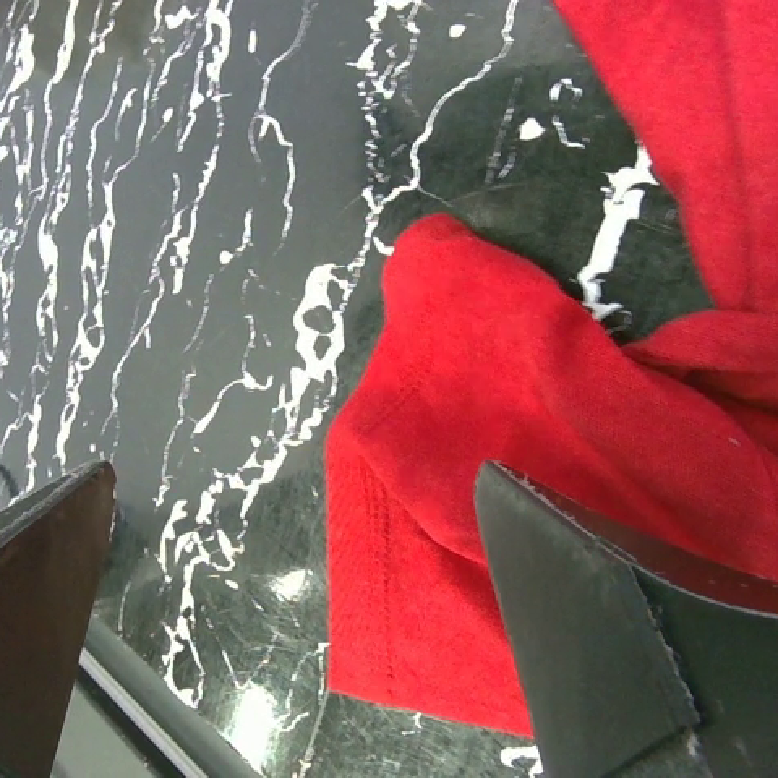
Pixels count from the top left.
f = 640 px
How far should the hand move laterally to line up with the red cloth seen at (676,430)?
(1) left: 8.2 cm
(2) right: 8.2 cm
(2)
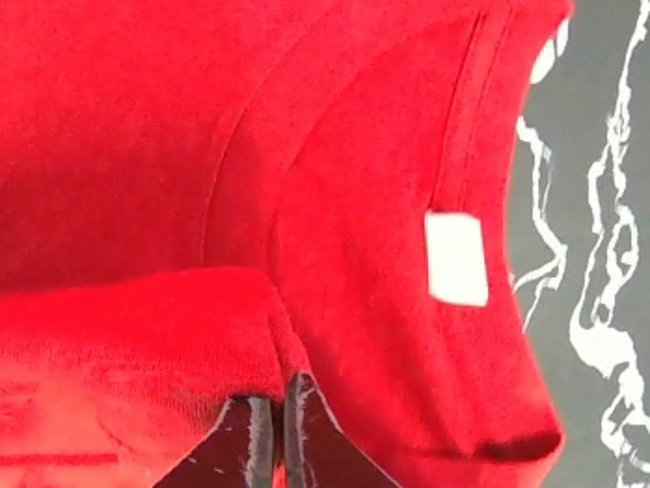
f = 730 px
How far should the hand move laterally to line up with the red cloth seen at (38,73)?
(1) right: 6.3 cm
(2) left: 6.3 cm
(2)
